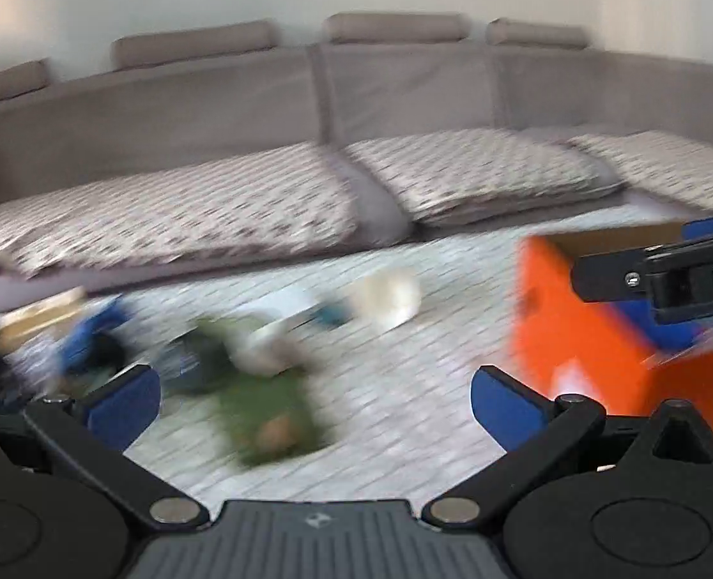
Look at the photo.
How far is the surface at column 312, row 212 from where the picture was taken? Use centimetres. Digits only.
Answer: 87.0
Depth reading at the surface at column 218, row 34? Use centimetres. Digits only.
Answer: 126.2
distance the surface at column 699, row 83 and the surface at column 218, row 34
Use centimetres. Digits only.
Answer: 170.1
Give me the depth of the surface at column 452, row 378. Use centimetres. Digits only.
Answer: 35.3
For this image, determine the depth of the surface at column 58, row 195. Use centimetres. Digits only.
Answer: 111.6
